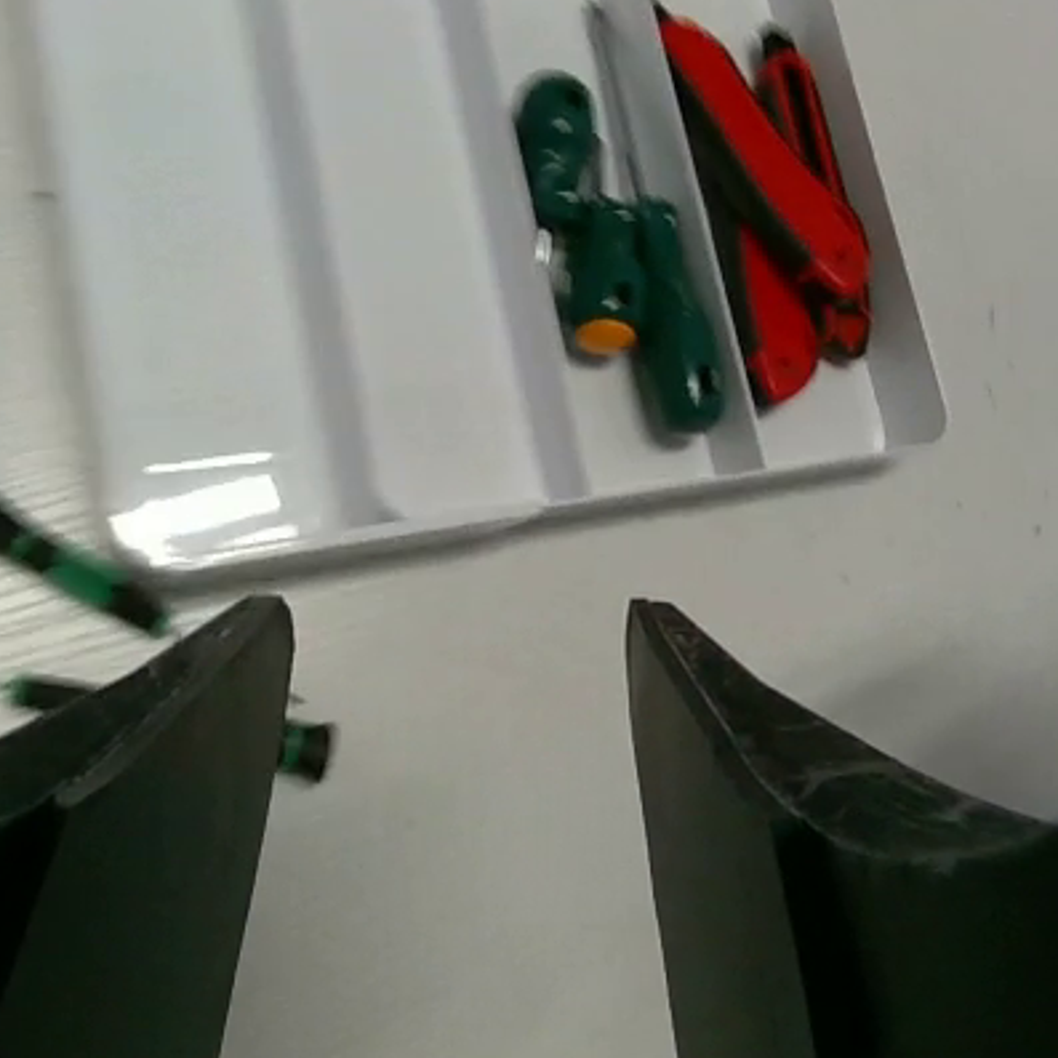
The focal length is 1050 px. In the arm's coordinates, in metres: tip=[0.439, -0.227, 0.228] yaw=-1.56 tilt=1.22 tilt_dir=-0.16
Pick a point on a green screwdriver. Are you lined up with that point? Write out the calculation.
Green screwdriver: at (307, 742)
Where the gripper would land, going straight down: (192, 731)
Offset right in the picture ≈ 0.034 m
Offset up in the picture ≈ -0.003 m
Picture right, in the arm's axes = (cos(yaw), sin(yaw)) = (cos(-1.56), sin(-1.56)) = (0.011, -1.000)
Picture up, in the arm's axes = (-sin(yaw), cos(yaw)) = (1.000, 0.011)
Move = offset right * picture right + offset up * picture up = 0.034 * (0.011, -1.000) + (-0.003) * (1.000, 0.011) = (-0.003, -0.034) m
New position = tip + move = (0.439, -0.227) + (-0.003, -0.034) = (0.436, -0.261) m
Distance to move = sqrt((-0.003)^2 + (-0.034)^2) = 0.034 m
Lined up (within 0.02 m)? 0.034 >= 0.02, so no
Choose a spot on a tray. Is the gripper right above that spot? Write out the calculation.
Tray: at (289, 43)
Where the gripper would land, going straight down: (192, 731)
Offset right in the picture ≈ 0.009 m
Offset up in the picture ≈ 0.248 m
Picture right, in the arm's axes = (cos(yaw), sin(yaw)) = (cos(-1.56), sin(-1.56)) = (0.011, -1.000)
Picture up, in the arm's axes = (-sin(yaw), cos(yaw)) = (1.000, 0.011)
Move = offset right * picture right + offset up * picture up = 0.009 * (0.011, -1.000) + 0.248 * (1.000, 0.011) = (0.248, -0.006) m
New position = tip + move = (0.439, -0.227) + (0.248, -0.006) = (0.687, -0.233) m
Distance to move = sqrt(0.248^2 + (-0.006)^2) = 0.248 m
Lined up (within 0.02 m)? 0.248 >= 0.02, so no
